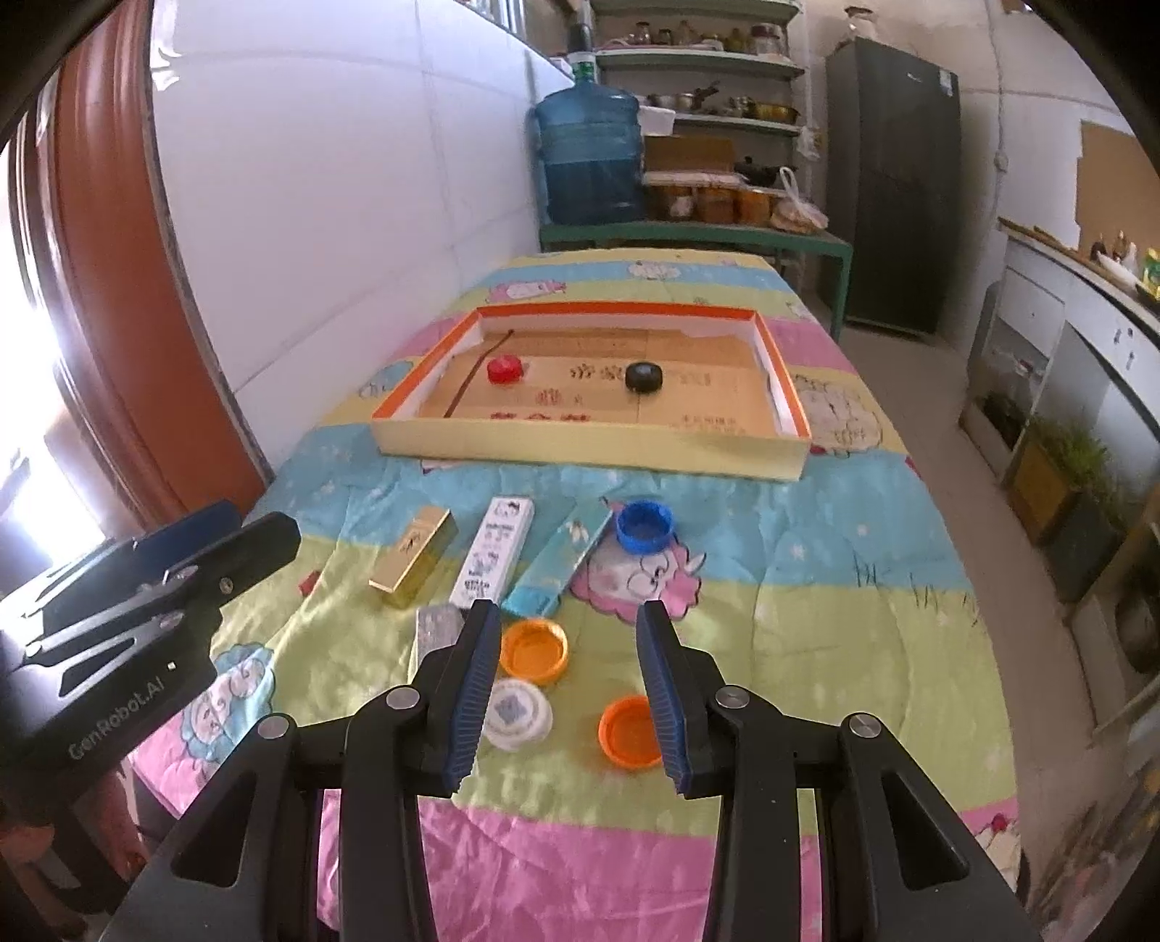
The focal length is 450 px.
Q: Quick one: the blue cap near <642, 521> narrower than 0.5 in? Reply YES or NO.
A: NO
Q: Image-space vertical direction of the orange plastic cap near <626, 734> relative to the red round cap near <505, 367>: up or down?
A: down
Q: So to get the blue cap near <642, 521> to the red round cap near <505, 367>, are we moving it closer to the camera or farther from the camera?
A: farther
